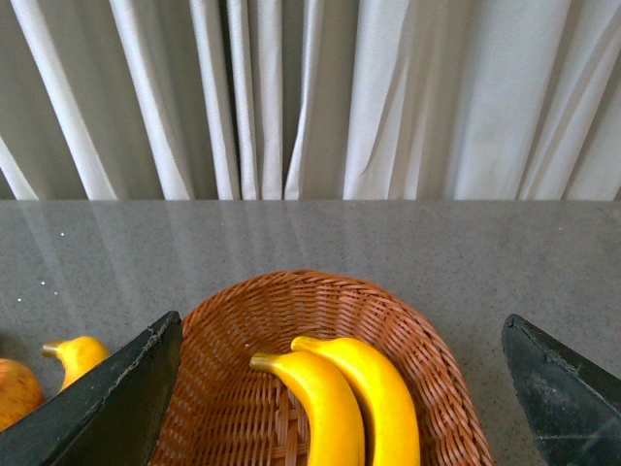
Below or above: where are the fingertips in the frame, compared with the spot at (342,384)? above
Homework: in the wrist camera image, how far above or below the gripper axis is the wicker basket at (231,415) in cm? down: 22
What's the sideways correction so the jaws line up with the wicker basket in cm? left: 7
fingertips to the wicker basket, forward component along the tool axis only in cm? 13
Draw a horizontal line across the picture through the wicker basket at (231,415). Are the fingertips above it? yes
